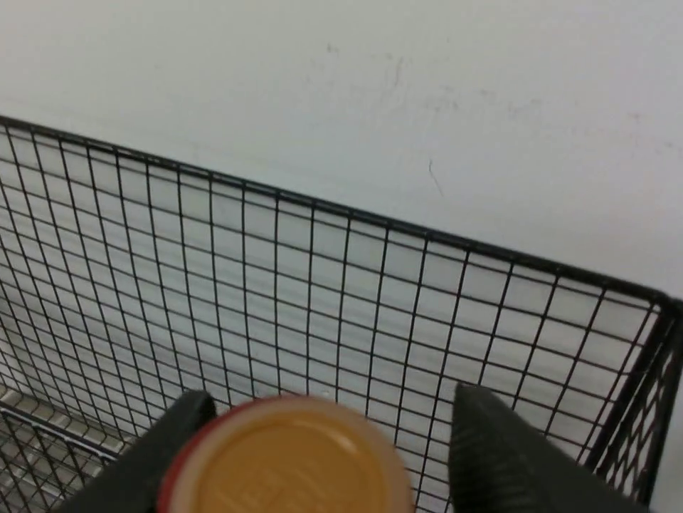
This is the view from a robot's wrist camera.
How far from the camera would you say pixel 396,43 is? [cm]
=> 19.8 cm
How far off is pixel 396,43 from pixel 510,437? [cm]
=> 13.8 cm
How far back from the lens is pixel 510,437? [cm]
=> 9.4 cm
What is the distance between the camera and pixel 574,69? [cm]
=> 18.5 cm
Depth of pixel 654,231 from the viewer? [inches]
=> 8.1 in
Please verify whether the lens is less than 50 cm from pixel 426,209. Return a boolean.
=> true
